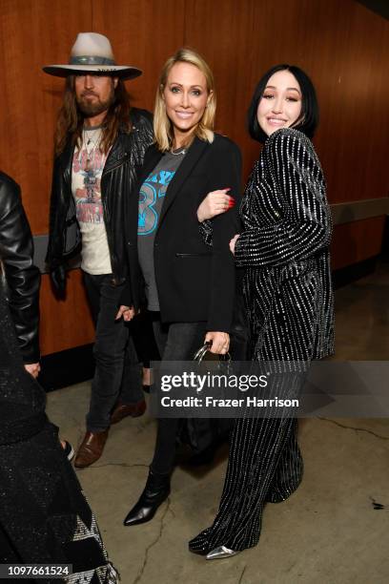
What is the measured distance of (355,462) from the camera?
2.53m

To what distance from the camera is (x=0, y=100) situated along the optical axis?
2.58 meters

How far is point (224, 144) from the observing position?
6.07 feet

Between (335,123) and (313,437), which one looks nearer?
(313,437)

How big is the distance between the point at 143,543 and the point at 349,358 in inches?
91.4

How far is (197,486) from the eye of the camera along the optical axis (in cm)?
232

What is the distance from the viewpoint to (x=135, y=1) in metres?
2.95

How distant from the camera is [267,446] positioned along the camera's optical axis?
183 cm

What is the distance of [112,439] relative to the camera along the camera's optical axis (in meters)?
2.69

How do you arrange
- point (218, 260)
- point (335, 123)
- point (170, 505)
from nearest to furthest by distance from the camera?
point (218, 260), point (170, 505), point (335, 123)

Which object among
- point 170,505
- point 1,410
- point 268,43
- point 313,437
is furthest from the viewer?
point 268,43

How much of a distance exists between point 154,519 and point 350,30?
4.71 meters

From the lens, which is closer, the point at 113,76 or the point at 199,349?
the point at 199,349

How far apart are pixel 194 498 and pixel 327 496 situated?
23.9 inches

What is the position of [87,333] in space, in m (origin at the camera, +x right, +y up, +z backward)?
(-0.71, -0.28, -3.29)

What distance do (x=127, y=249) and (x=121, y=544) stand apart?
47.0 inches

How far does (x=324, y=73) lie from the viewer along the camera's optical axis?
182 inches

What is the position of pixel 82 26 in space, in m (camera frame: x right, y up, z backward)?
(-0.62, 1.48, -2.75)

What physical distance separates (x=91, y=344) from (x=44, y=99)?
1.53 meters

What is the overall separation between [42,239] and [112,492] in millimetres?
1460

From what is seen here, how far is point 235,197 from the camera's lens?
5.99 feet

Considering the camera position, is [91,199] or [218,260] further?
[91,199]

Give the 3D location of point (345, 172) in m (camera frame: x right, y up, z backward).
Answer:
(1.63, 1.29, -5.36)
